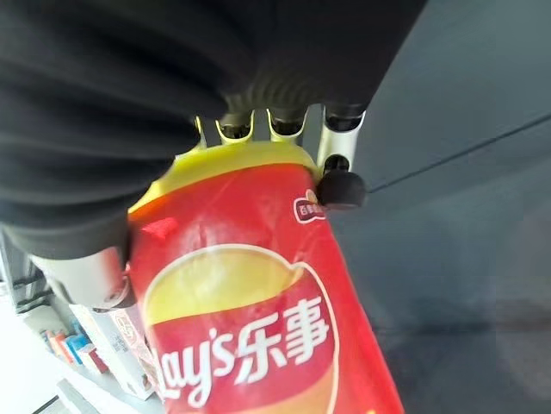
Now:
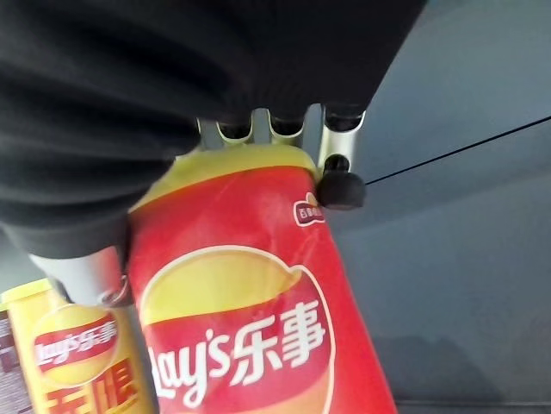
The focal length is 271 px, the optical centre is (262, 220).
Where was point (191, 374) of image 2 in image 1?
moved
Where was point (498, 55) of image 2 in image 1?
out of view
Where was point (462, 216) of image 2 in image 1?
[546, 176]
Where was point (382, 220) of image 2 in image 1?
[467, 186]
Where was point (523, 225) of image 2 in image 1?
out of view
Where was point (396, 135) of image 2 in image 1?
[476, 109]
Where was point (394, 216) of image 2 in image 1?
[478, 182]
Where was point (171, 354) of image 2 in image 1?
moved
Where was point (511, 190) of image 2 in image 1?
out of view
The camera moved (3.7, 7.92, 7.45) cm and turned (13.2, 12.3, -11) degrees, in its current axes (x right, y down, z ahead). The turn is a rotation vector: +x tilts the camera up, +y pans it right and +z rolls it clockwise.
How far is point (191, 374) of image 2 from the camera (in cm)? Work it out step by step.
In image 1: it moved, so can't triangulate
Depth by eye ≈ 8.1 cm
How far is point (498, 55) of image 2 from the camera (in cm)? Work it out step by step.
In image 1: out of view, so can't triangulate
Depth by eye ≈ 22.9 cm
